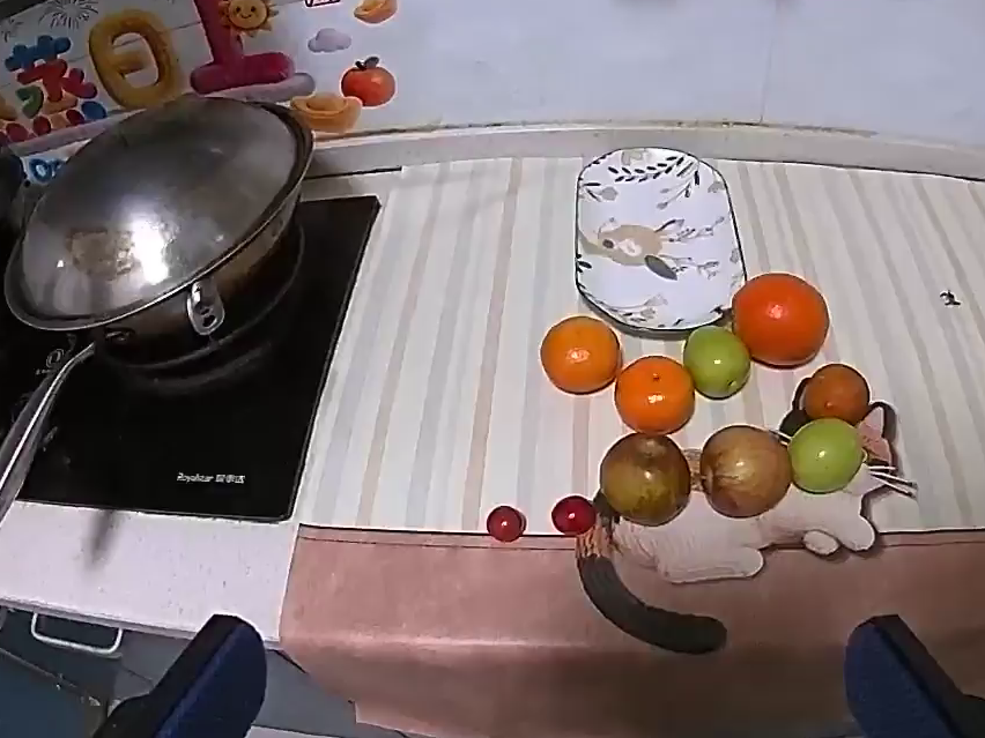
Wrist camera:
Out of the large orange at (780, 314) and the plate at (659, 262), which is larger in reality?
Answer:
plate
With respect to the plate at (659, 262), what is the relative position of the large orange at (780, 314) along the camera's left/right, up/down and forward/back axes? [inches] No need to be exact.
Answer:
3 to the right, then 3 down, then 4 back
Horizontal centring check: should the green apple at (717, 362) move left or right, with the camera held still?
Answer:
left
